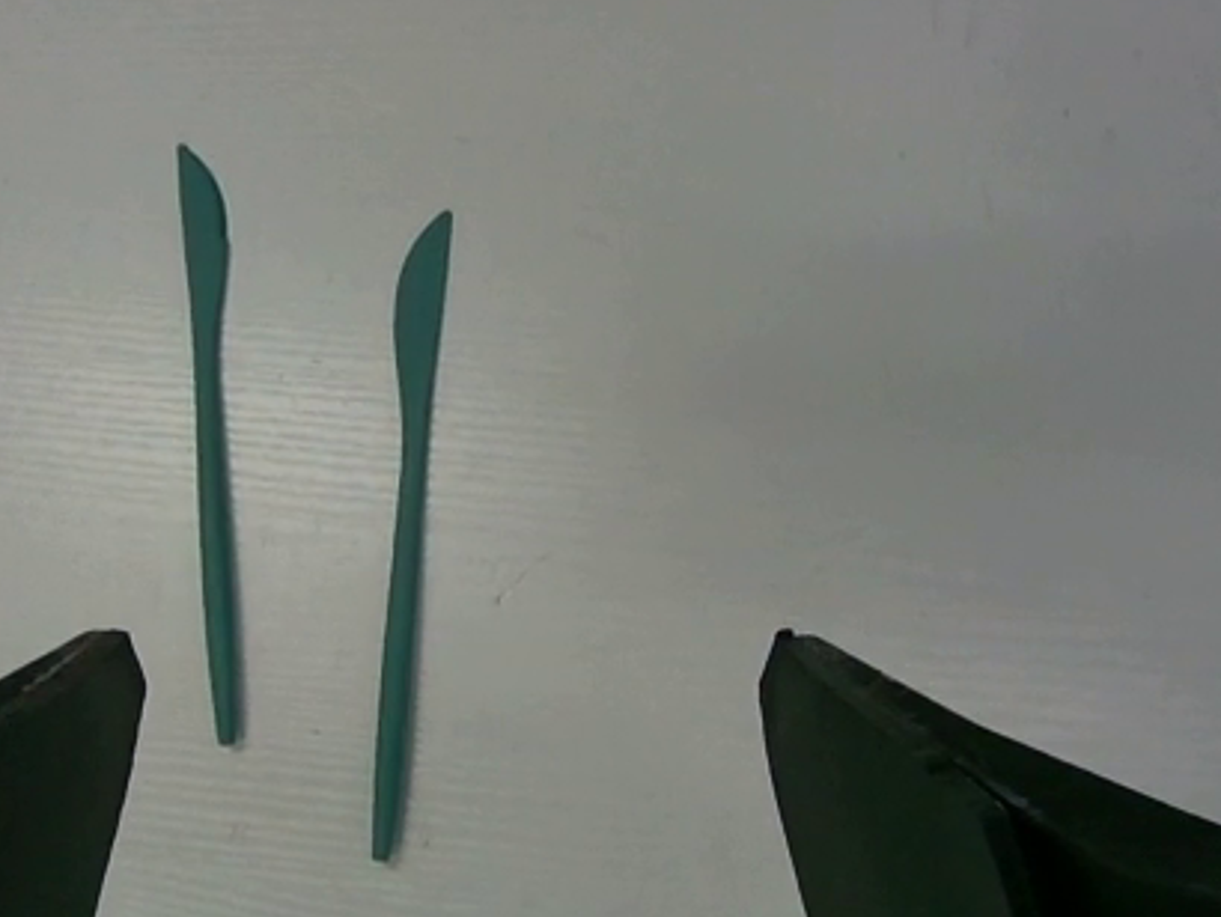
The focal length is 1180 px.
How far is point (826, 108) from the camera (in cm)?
33.8
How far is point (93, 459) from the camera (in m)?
0.357
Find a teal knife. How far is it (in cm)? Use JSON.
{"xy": [424, 278], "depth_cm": 34.9}
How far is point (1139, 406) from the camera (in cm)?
30.6
